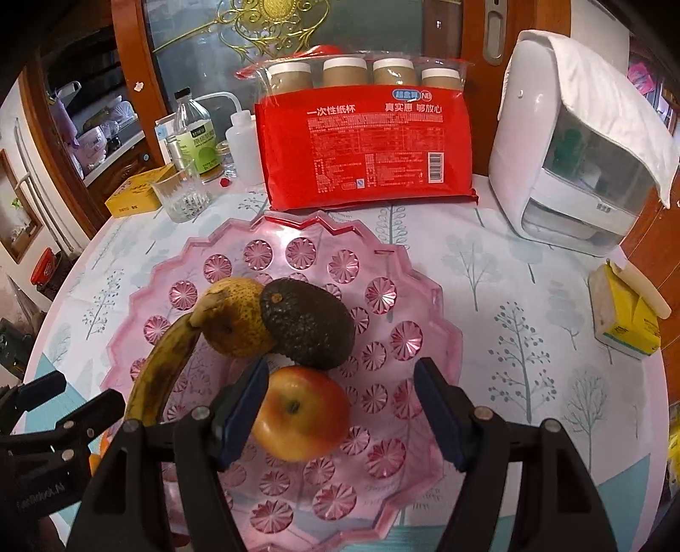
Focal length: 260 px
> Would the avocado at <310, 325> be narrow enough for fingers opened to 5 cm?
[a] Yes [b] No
b
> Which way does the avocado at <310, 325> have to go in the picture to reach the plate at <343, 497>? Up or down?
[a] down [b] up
a
